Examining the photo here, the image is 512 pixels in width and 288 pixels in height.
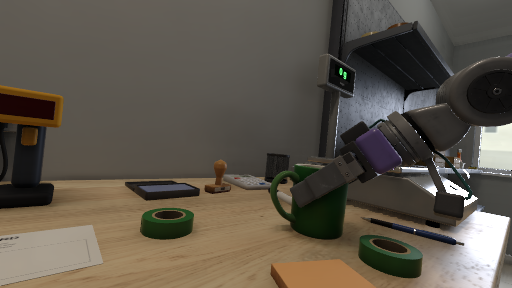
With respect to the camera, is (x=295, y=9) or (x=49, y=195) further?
(x=295, y=9)

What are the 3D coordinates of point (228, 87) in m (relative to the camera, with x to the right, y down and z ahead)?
(-0.094, -0.194, 0.776)

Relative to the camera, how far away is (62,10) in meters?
0.493

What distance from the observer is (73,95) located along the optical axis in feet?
1.681

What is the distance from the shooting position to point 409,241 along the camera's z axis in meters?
0.333

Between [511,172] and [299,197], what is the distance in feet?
12.090

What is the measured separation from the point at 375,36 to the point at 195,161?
923 millimetres

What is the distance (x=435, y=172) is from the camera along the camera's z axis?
9.99 inches

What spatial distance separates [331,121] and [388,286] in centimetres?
58.1

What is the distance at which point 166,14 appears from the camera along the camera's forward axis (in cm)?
63.2

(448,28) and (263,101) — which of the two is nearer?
(263,101)

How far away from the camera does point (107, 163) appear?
561 mm

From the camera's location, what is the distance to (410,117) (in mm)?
264

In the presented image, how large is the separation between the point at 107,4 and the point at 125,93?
210mm

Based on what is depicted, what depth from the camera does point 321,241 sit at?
11.84 inches

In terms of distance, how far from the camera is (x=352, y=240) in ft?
1.034

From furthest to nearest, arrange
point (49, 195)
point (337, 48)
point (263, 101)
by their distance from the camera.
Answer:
point (337, 48)
point (263, 101)
point (49, 195)

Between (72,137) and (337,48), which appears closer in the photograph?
(72,137)

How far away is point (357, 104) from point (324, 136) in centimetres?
29.1

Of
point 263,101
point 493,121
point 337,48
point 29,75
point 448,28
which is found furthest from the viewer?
point 448,28

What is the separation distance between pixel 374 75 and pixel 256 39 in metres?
0.851

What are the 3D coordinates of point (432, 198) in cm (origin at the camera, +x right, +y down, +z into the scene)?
(32.4, 10.0, 41.5)

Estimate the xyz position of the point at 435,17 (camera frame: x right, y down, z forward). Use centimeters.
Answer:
(187.0, -131.8, 236.0)
